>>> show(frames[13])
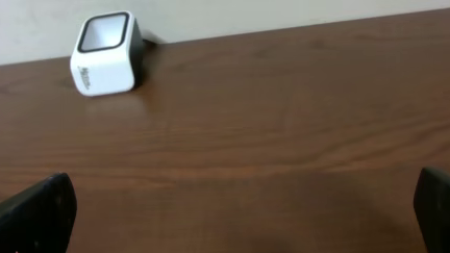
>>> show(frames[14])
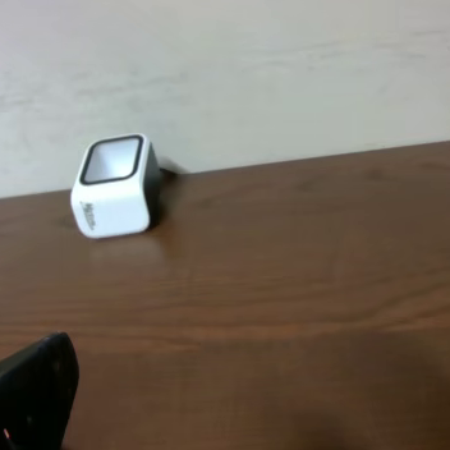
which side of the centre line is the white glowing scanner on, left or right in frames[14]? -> Left
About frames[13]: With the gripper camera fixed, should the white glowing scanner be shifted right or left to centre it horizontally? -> Right
